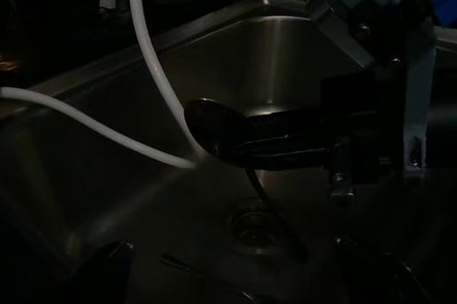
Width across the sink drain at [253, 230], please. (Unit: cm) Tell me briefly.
The sink drain at [253, 230]: about 7.0 centimetres.
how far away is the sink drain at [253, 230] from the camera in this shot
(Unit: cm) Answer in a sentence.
Its depth is about 49.2 centimetres.
